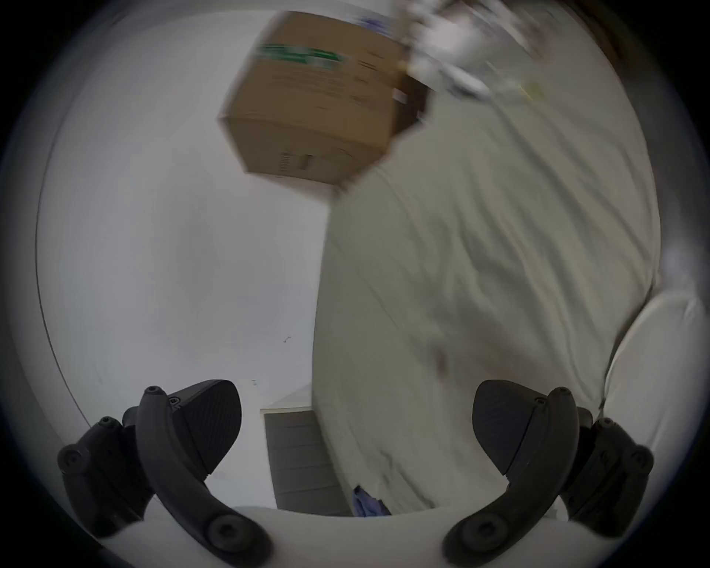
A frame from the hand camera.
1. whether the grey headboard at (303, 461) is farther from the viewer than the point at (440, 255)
yes
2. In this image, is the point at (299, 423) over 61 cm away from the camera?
yes
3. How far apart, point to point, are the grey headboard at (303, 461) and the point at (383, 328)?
108.1 cm
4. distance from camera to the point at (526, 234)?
16.9 cm
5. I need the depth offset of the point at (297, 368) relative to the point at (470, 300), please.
102.5 cm
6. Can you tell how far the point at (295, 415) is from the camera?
125.3 cm
